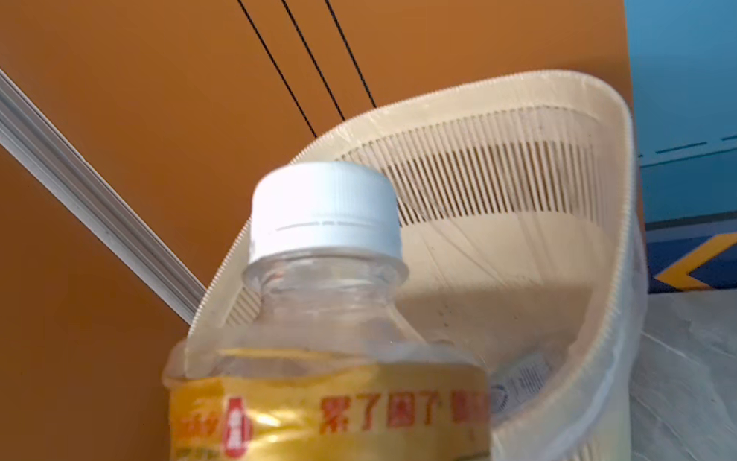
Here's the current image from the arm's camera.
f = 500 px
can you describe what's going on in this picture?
a clear bottle with a white cap and a gold label is up close in front of a cream slotted bin with a clear liner. behind them is an orange panel with dark lines and a metal strip, with a blue area and some grey floor off to the right.
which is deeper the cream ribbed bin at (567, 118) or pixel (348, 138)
pixel (348, 138)
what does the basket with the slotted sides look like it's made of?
cream-coloured plastic
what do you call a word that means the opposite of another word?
it's called an antonym.
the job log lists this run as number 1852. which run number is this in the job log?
it's run number 1852.
